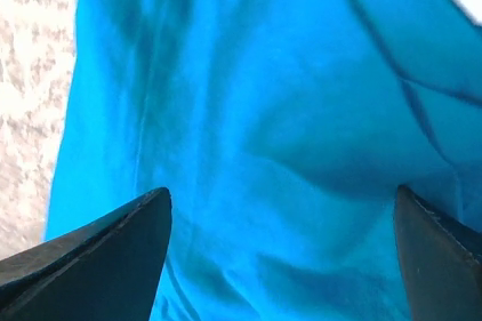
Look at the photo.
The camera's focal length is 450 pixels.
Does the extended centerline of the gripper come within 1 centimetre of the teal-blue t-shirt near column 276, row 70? nope
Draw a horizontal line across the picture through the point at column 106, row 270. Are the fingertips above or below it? above
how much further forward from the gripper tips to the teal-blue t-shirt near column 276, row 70 1.3 inches
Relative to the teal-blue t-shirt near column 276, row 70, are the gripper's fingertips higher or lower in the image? lower
